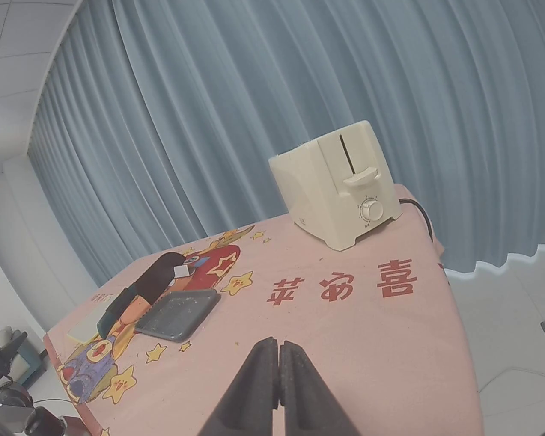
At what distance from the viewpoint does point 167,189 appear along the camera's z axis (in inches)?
54.25

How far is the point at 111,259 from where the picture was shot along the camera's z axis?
7.167ft

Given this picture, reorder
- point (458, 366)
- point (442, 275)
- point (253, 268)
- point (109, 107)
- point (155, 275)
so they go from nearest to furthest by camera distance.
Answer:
point (458, 366) < point (442, 275) < point (253, 268) < point (155, 275) < point (109, 107)

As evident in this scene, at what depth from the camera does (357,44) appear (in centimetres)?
76.0

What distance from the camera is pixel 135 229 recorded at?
171.7cm

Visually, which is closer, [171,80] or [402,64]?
[402,64]

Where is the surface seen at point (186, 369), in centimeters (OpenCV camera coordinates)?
(-10.2, 17.6, 21.7)

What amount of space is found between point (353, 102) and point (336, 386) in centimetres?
97.6

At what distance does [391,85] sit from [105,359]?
1.20 m

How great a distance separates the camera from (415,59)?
2.258ft

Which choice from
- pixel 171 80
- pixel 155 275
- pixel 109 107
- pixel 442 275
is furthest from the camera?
pixel 109 107

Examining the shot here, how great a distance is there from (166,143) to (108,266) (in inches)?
80.22

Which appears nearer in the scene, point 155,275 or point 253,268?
point 253,268

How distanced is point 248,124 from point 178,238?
95.2 cm

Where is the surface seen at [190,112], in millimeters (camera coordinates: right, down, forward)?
(-453, -586, 1127)

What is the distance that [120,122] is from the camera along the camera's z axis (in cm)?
131.1

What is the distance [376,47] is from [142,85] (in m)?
1.26

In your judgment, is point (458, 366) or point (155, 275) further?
point (155, 275)

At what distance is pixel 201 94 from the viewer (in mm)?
1046

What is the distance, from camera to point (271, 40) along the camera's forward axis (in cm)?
83.6

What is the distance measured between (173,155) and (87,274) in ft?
10.05

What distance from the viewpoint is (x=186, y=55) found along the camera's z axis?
3.162 feet

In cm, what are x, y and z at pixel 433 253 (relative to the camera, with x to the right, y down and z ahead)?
(18.8, 4.0, 22.0)
